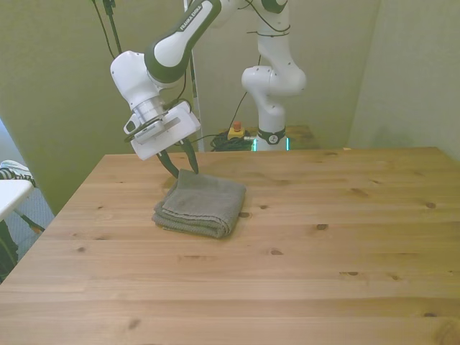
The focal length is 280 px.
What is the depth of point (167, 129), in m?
0.736
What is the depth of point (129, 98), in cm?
71.2
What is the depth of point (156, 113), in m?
0.714
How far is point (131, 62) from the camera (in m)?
0.696
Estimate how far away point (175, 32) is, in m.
0.644
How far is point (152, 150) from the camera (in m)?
0.769
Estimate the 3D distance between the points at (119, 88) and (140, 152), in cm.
17.3
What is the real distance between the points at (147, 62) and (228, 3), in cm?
28.0
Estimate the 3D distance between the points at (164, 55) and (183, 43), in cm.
5.9
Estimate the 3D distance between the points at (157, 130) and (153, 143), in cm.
3.8
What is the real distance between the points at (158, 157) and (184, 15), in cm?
35.5
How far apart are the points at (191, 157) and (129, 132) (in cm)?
17.8
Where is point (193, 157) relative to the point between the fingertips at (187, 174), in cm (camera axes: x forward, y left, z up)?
-2.4, -1.9, 4.5
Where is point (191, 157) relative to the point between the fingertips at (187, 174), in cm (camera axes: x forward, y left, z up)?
-3.4, -1.5, 4.6
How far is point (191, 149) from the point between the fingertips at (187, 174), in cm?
7.2
